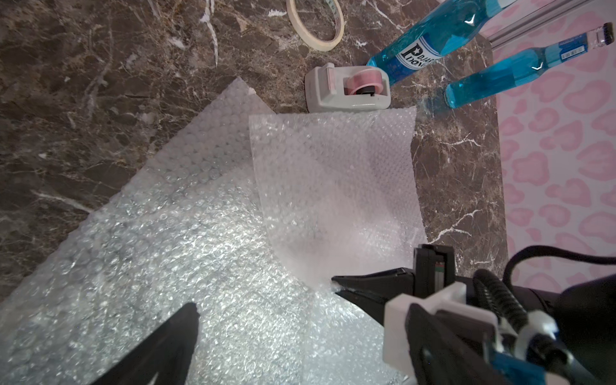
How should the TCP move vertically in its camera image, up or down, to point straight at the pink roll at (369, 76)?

Up.

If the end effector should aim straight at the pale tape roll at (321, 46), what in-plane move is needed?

Right by 2.9 cm, up by 12.3 cm.

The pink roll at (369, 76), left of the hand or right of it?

Right.

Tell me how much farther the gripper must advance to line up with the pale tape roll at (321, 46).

Around 29.1 cm.

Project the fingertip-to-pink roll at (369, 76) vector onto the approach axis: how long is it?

Around 24.1 cm.

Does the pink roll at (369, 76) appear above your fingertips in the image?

Yes.

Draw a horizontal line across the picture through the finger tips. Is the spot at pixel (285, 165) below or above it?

Above.

